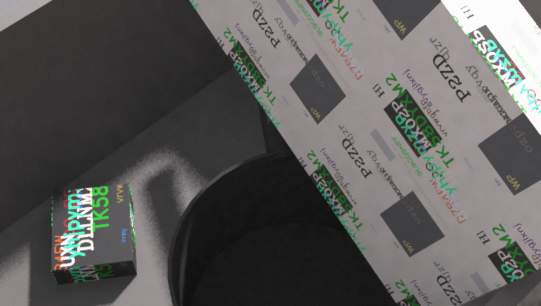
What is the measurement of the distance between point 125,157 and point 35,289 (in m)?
0.152

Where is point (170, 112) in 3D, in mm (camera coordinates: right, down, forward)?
(-100, -41, 829)

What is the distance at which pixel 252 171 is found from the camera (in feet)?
2.200

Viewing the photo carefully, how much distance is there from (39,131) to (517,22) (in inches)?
16.47

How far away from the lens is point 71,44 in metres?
0.663

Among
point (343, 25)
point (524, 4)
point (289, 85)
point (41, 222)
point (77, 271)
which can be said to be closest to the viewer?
point (343, 25)

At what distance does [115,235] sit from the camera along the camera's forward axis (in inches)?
28.37

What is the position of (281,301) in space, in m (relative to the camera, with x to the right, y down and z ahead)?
(0.010, 0.127, 0.711)

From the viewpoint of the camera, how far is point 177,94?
2.685 ft

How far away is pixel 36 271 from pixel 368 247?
0.324 m

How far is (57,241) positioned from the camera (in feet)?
2.354

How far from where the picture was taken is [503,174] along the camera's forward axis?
17.67 inches

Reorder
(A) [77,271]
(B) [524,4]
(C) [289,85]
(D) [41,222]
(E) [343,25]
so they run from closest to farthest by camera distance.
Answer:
1. (E) [343,25]
2. (C) [289,85]
3. (B) [524,4]
4. (A) [77,271]
5. (D) [41,222]

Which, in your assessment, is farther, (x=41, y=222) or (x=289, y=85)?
(x=41, y=222)

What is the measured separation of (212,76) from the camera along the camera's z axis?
843 millimetres

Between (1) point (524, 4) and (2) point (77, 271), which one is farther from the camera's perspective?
(2) point (77, 271)

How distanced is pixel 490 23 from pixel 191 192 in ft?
1.313

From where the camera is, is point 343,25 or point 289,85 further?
point 289,85

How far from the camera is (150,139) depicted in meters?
0.811

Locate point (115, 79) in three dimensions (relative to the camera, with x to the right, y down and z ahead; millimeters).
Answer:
(-137, -65, 733)

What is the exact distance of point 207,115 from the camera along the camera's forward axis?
32.56 inches

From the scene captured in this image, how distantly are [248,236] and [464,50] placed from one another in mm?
358

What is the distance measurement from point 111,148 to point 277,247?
0.190 m
